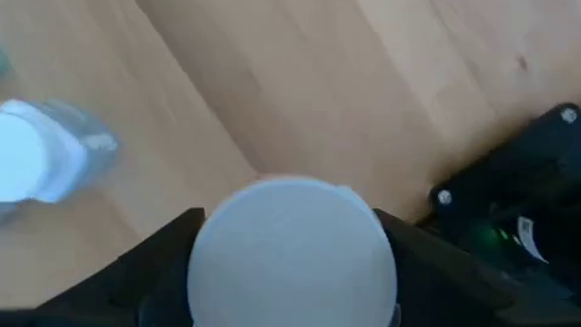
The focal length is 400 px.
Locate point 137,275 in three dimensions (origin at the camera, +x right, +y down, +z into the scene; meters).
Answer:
(-0.025, 0.018, 0.064)

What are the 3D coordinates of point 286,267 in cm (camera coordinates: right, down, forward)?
(-0.1, 2.2, 8.6)

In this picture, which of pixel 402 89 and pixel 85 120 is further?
pixel 402 89

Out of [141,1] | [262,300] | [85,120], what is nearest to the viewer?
[262,300]

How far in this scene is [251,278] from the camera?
8.6cm

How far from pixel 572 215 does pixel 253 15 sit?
0.239 m

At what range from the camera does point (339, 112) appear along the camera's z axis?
307mm

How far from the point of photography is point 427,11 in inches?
12.03

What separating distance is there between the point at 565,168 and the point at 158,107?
0.255m

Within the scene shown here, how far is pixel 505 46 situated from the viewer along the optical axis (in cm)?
31.7

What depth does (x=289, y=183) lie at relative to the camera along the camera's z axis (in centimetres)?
8.6

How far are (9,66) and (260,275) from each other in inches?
9.29

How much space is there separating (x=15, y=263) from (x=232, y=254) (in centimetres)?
23.4

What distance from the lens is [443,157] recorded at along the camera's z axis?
32.3cm

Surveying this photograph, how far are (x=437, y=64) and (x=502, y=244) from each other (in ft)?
0.460

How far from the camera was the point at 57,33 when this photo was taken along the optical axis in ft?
0.761

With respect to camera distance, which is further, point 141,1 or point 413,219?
point 413,219

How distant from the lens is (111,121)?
243 millimetres

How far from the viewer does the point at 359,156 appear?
0.314 metres

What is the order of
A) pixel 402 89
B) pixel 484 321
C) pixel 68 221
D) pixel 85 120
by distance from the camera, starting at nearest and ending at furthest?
1. pixel 484 321
2. pixel 85 120
3. pixel 68 221
4. pixel 402 89

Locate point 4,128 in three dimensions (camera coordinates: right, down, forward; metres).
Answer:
(-0.121, -0.015, 0.158)

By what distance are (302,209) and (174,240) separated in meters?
0.027

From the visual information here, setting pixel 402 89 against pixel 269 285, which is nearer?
pixel 269 285
